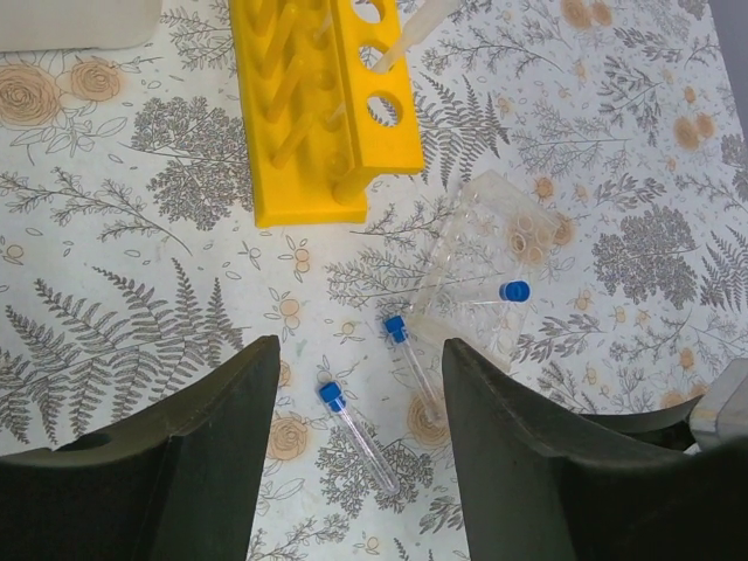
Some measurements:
Where would you grab the floral table cover located at 80,274, its right or left side, to pull it in toward the middle of the image? Answer: Right
Suppose a fan blew on the floral table cover located at 80,274 from the side that faces the centre of the picture. Which way would it get pushed, left or right? Answer: Left
Suppose a hand presses on the camera-view right side of the blue cap located at 513,291 and shoves it sideways; will the blue cap located at 513,291 go away from the gripper or toward the gripper? Answer: Toward the gripper
